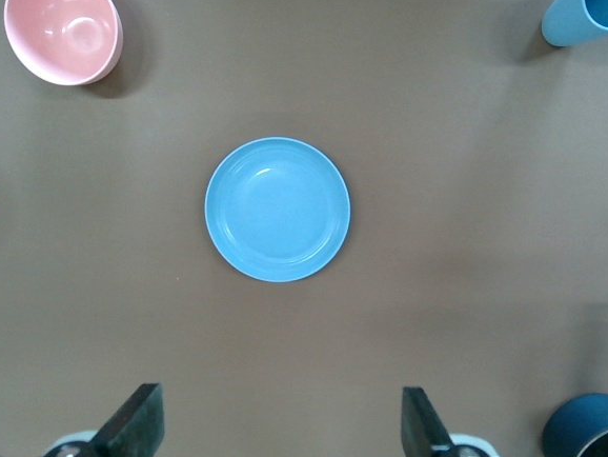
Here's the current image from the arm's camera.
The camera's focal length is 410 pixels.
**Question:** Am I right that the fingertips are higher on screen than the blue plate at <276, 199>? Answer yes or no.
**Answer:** No

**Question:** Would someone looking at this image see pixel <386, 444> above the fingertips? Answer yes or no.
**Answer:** No

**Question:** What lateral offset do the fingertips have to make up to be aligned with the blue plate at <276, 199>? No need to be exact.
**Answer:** Left 0.04 m

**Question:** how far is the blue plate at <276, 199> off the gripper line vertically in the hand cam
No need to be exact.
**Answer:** Up 0.08 m

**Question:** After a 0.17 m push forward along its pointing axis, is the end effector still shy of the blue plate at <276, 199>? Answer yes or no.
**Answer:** Yes

